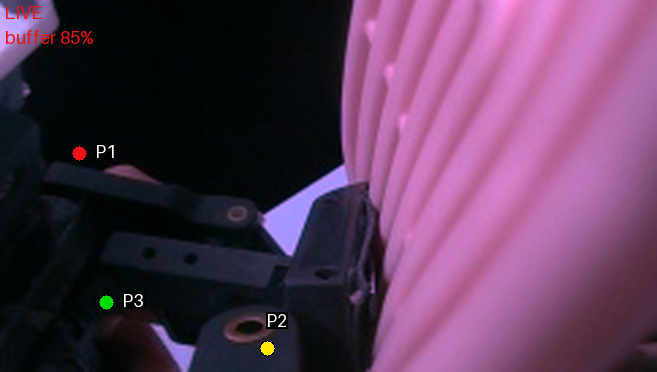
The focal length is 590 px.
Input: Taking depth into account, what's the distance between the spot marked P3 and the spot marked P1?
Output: 96.1 cm
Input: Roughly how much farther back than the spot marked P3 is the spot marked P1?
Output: 88.7 cm
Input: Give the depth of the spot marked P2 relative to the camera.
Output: 6.9 cm
